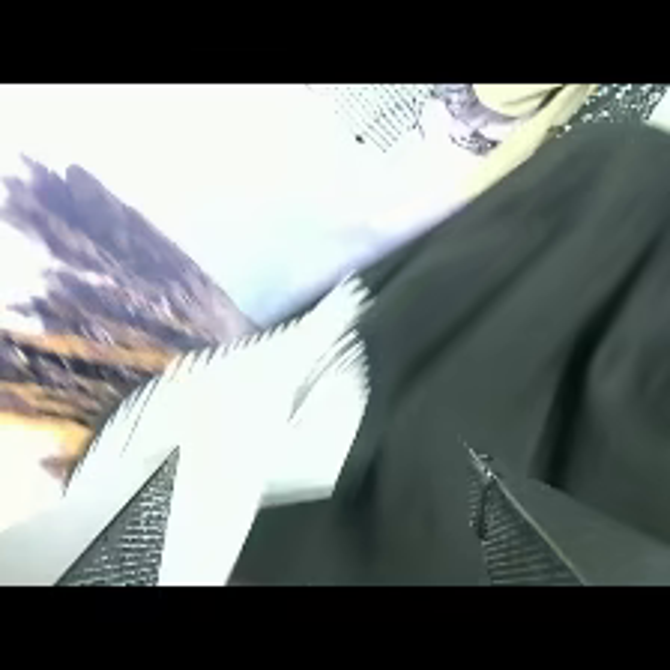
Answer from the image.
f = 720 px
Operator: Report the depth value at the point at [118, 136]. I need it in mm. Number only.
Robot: 643
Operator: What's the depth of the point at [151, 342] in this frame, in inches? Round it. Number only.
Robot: 24
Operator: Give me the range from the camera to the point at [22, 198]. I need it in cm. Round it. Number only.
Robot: 60
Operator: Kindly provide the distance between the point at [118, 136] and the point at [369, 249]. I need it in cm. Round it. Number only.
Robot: 28
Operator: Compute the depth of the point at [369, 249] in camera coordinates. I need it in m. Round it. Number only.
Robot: 0.77
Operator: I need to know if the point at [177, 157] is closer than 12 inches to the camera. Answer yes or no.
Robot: no
